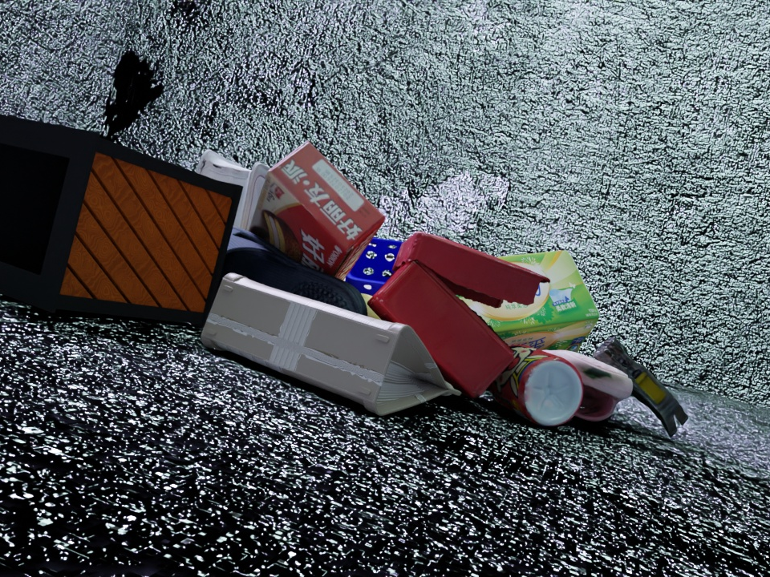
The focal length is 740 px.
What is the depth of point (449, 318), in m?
0.608
